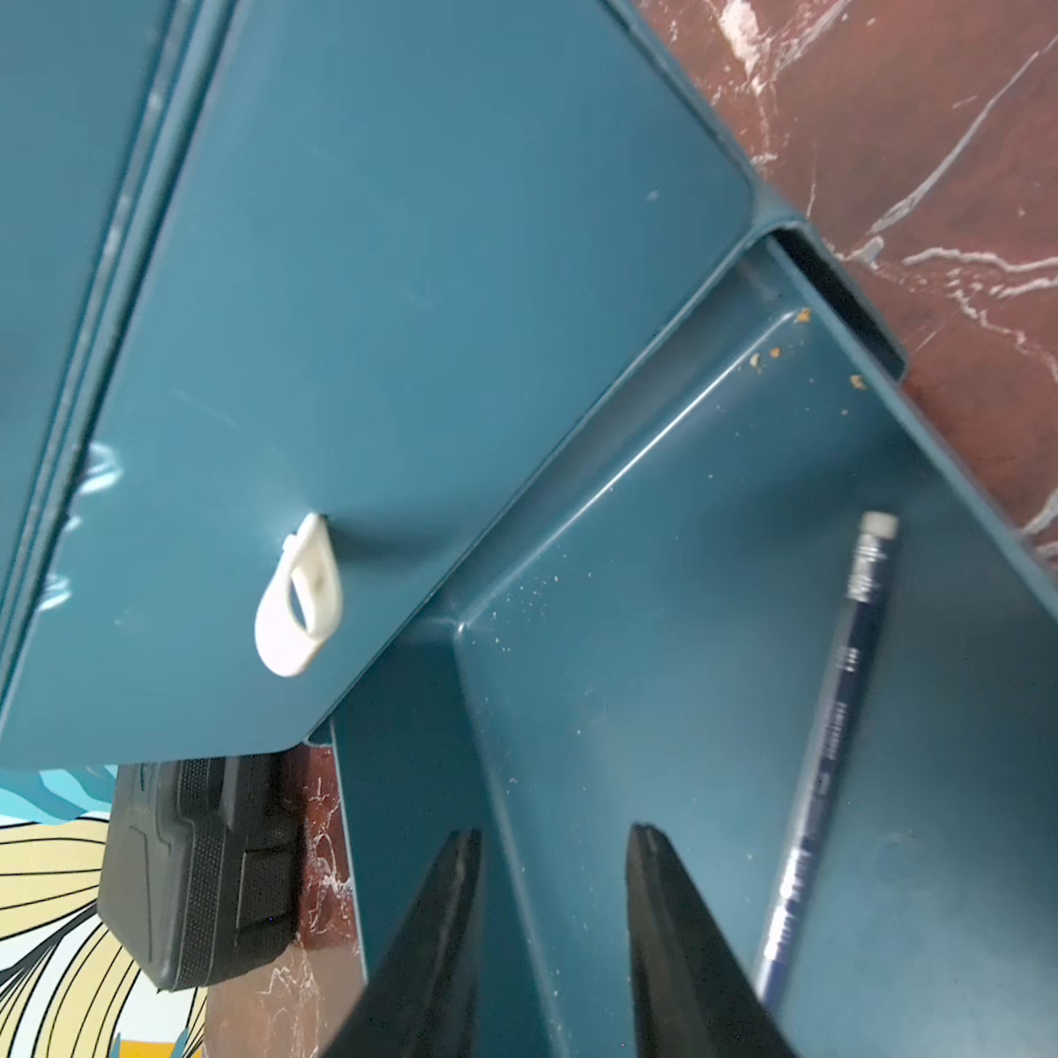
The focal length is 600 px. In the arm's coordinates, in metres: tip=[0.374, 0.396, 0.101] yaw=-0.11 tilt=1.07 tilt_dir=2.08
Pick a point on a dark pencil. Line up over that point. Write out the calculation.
Dark pencil: pixel (830, 722)
Spot straight below the gripper: (789, 820)
Error right in the image ≈ 0.014 m
Error up in the image ≈ 0.021 m
Image right, in the arm's axes = (cos(yaw), sin(yaw)) = (cos(-0.11), sin(-0.11)) = (0.994, -0.110)
Image up, in the arm's axes = (-sin(yaw), cos(yaw)) = (0.110, 0.994)
Move = error right × image right + error up × image up = 0.014 × (0.994, -0.110) + 0.021 × (0.110, 0.994) = (0.016, 0.019) m
Goal = tip + move = (0.374, 0.396) + (0.016, 0.019) = (0.390, 0.415) m
Distance to move = √(0.016² + 0.019²) = 0.025 m
Already lined up (within 0.02 m)? 0.025 ≥ 0.02, so no
